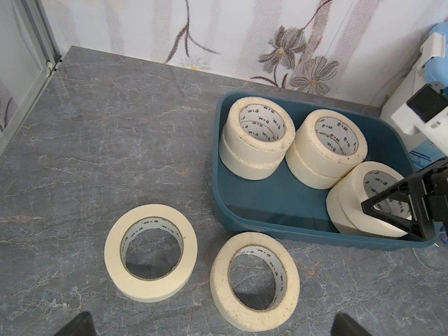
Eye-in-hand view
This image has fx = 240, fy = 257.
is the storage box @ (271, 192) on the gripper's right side Yes
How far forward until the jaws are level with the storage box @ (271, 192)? The along-axis distance from the fingertips to the storage box @ (271, 192) works out to 31.5 centimetres.
